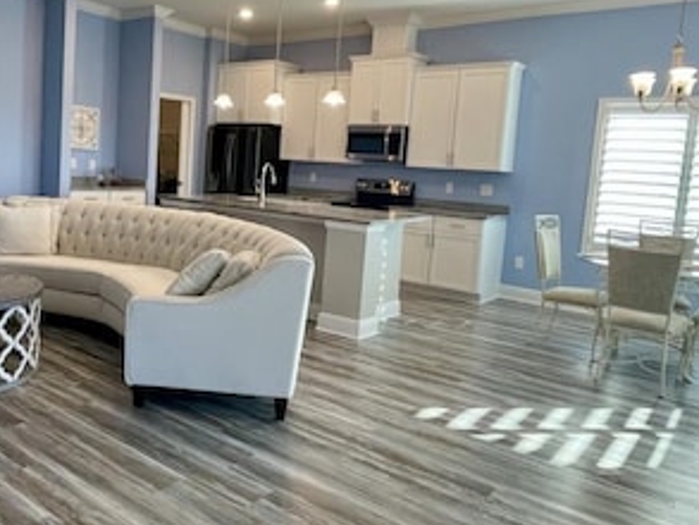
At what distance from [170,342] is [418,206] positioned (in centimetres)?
477

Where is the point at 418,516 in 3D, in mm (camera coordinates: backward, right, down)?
(-2743, 256, 1036)

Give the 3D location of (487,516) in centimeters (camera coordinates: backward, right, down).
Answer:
(-282, 54, 105)

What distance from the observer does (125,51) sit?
25.0ft

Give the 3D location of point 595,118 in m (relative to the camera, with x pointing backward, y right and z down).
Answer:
(-6.75, 2.38, -1.47)

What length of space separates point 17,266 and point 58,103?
2.76 meters

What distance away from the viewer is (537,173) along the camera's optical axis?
7.10 m

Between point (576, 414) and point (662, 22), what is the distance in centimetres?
419

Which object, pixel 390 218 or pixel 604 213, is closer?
pixel 390 218

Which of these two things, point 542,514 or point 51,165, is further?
point 51,165

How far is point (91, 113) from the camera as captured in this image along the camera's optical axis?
742 centimetres

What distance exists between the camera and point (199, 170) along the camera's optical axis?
8597mm

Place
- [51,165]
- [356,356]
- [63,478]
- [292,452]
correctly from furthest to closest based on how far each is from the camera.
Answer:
[51,165] → [356,356] → [292,452] → [63,478]

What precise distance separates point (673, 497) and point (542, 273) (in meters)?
2.46

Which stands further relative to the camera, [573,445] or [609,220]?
[609,220]

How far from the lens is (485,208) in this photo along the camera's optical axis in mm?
7363

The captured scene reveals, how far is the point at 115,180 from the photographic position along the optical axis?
25.2ft

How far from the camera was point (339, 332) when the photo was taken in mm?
5252

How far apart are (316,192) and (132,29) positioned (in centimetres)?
315

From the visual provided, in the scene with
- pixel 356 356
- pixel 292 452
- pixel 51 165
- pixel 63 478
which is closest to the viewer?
pixel 63 478

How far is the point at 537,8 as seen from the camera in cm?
689

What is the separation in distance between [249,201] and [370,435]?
317 cm

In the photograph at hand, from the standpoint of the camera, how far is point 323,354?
4725 mm
